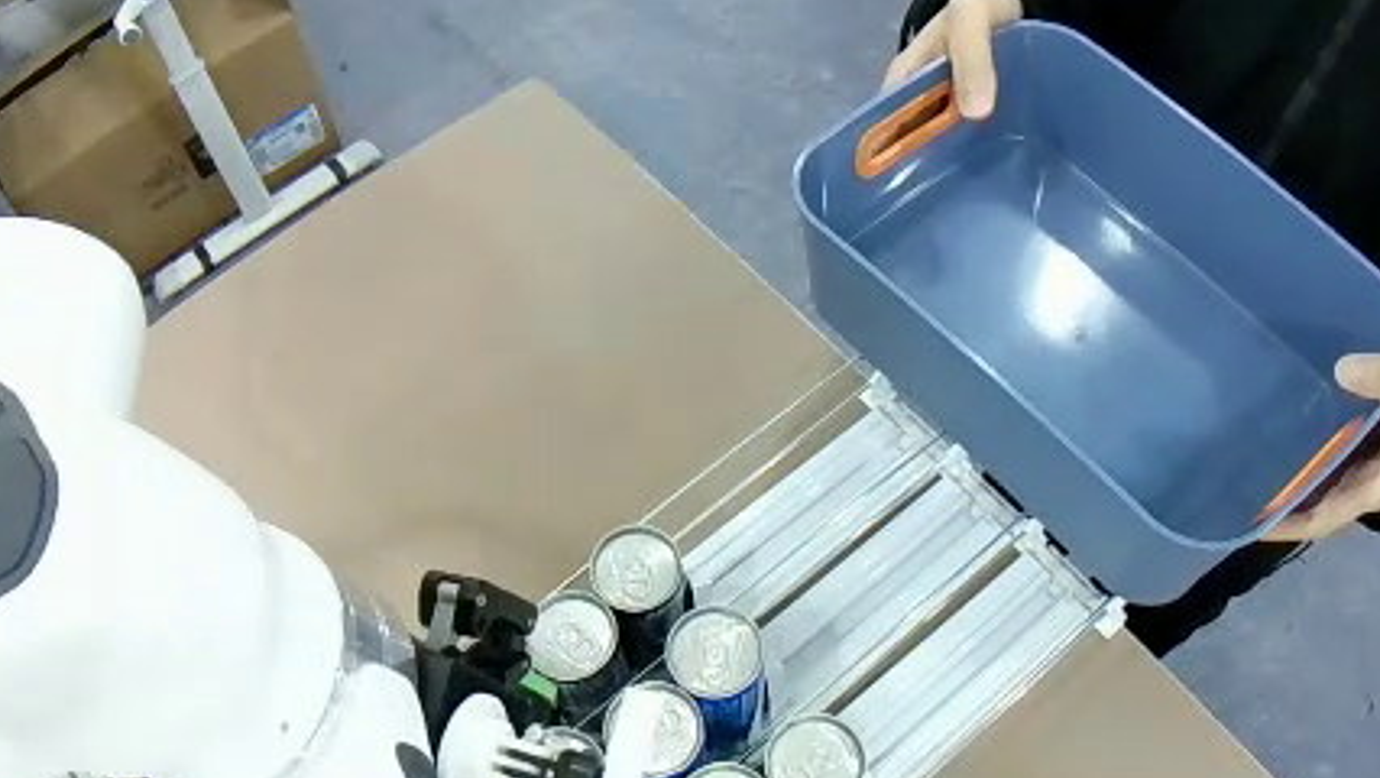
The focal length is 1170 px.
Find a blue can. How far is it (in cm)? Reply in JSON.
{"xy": [714, 643], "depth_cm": 60.5}
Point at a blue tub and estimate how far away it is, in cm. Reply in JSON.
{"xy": [1067, 270], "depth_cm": 63.1}
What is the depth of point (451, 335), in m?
0.85
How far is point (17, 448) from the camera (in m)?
0.22
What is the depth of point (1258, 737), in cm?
167.4
